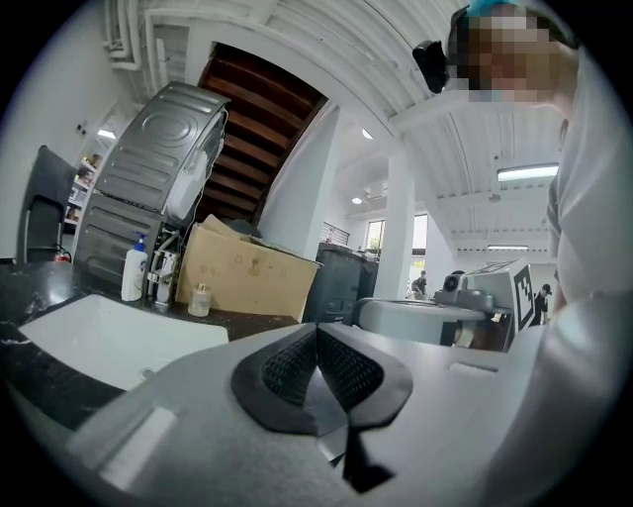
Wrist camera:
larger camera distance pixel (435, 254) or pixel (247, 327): pixel (435, 254)
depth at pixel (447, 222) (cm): 291
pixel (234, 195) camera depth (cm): 207
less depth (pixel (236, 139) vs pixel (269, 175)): pixel (236, 139)
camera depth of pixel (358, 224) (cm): 653
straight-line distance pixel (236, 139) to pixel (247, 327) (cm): 203
